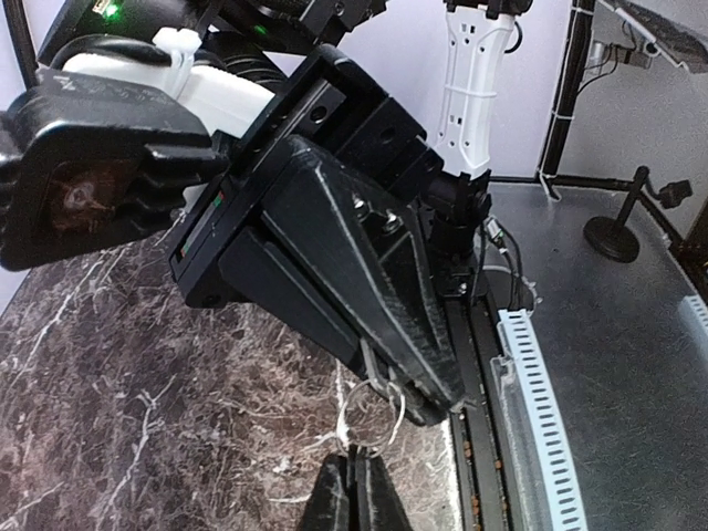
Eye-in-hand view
**Estimate the distance from the camera to point (151, 200). (in inches)**
Point (151, 200) is at a depth of 3.0 inches.

**Which of point (37, 311) or point (608, 125) is the shorter distance from the camera?**
Checking point (37, 311) against point (608, 125), the one with less depth is point (37, 311).

**How much distance lies between point (60, 413) and point (225, 216), point to point (inches)?**
From point (60, 413) to point (225, 216) it is 17.5 inches.

**what depth is point (273, 401) at
(in inches)**
The camera sees point (273, 401) at a depth of 15.2 inches.

**How far is point (273, 401) away from point (608, 125) (inches)?**
In the real scene, point (273, 401) and point (608, 125) are separated by 30.9 inches, point to point.

**I'm trying to tell which is farther from the camera, point (60, 413) or point (225, 216).**
Between point (60, 413) and point (225, 216), the object deeper in the scene is point (60, 413).

**Point (183, 148) is how far from the camera (inches)?**
The scene depth at point (183, 148) is 2.8 inches.

